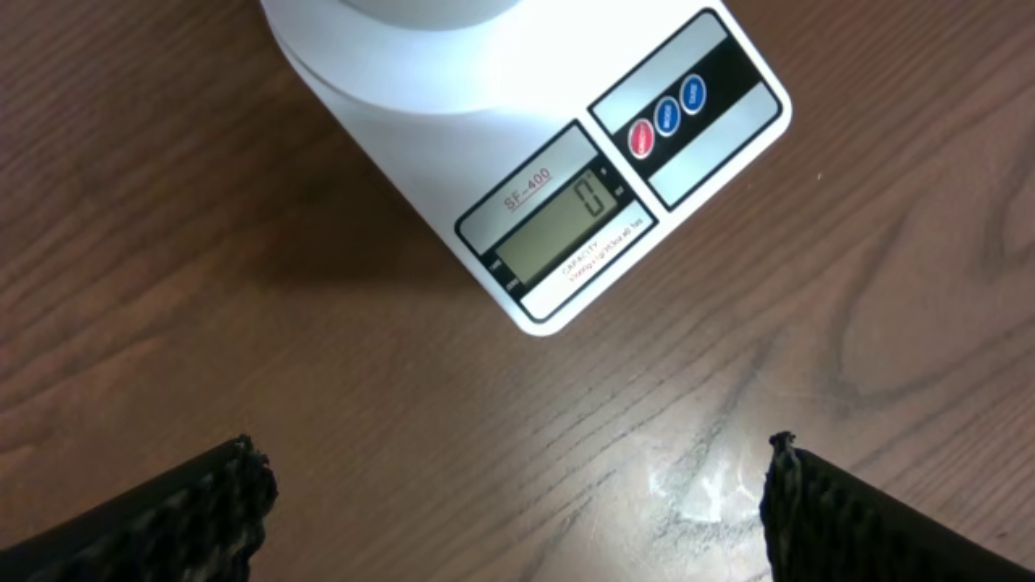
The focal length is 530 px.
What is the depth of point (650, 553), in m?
0.236
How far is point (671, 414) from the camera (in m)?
0.237
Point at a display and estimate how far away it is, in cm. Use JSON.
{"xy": [579, 207], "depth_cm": 21.7}
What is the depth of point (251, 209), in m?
0.232
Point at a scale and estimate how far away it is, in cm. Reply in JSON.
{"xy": [558, 118], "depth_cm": 21.3}
